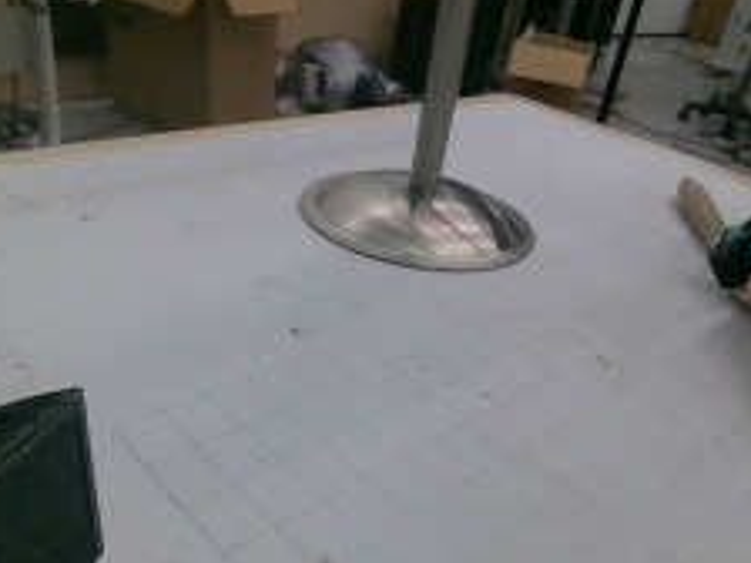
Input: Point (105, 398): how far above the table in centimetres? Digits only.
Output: 0.0
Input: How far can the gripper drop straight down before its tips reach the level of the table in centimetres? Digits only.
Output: 10.7
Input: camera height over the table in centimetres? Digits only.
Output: 17.6
